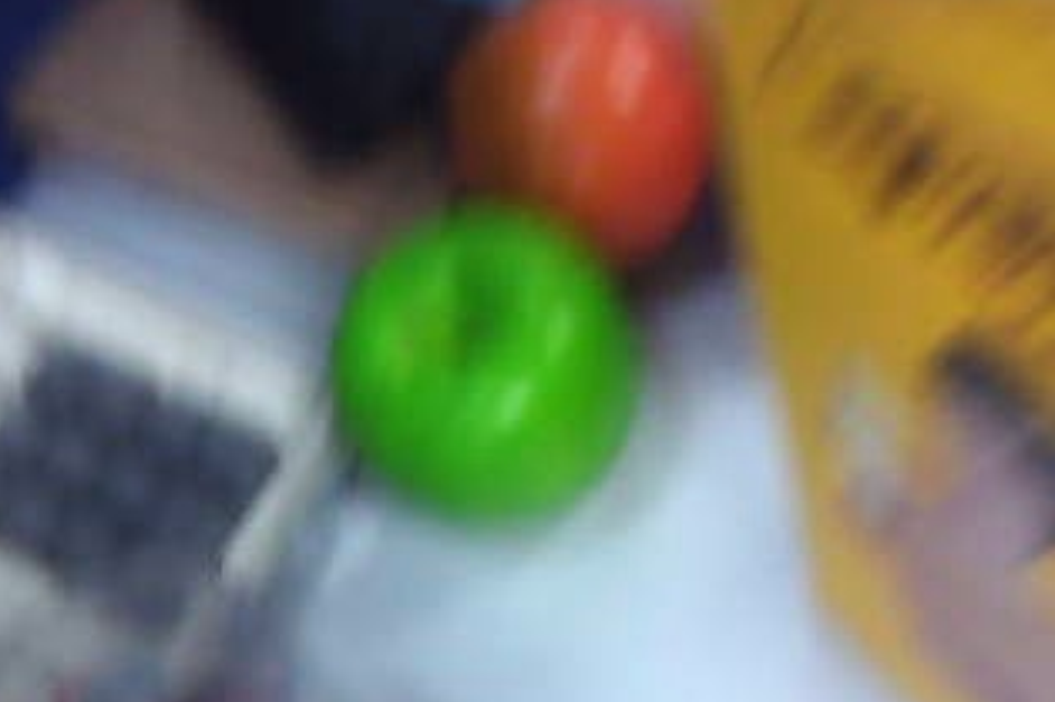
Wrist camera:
[INFO] the green apple real width (mm): 80
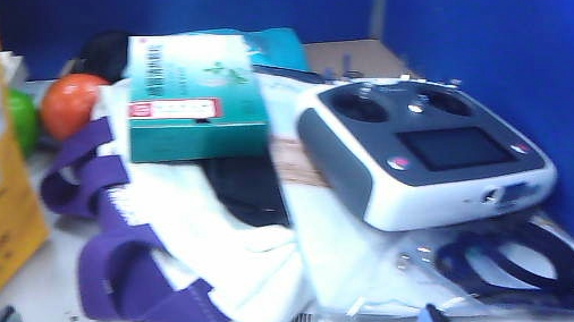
[INFO] the green box real width (mm): 103
